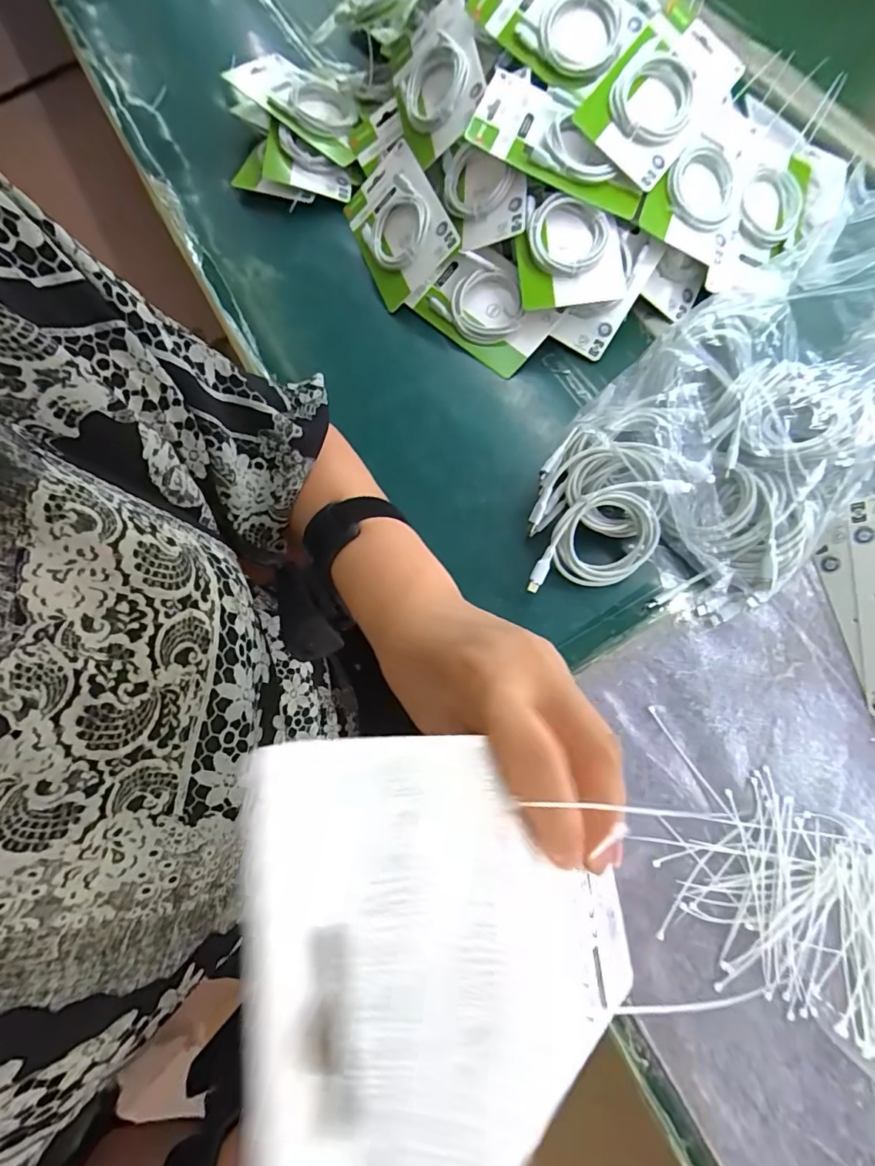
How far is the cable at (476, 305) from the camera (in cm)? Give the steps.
Edge pixels: (444, 269), (537, 349)
Actual span: about 13.0 cm
Span in the image = sqrt((537 - 444)^2 + (349 - 269)^2) = 123 px
Focal length: about 500 px
Depth = focal length * actual span / span in the image = 500 * 13.0 / 123 = 52.8 cm
